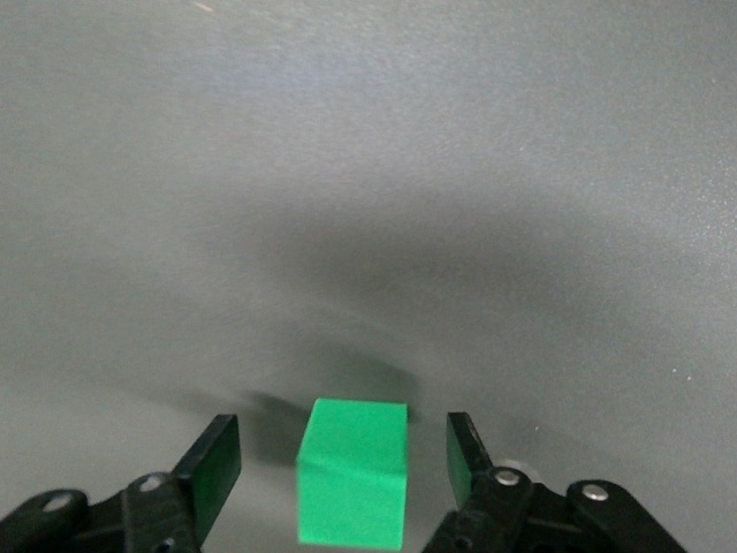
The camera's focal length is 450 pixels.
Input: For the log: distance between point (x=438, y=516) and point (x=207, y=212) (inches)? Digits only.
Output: 5.8
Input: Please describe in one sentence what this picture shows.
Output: A green block rests on a plain grey surface between the two black jaws of a gripper.
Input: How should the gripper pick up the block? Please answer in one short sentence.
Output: Close the jaws gently on opposite sides of the block, then lift it straight up.
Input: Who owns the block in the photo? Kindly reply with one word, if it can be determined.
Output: Unknown
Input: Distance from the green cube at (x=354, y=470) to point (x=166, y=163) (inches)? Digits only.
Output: 4.5
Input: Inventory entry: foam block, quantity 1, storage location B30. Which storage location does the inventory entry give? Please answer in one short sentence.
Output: The storage location given is B30.
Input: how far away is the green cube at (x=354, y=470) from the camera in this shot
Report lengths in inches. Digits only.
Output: 5.2
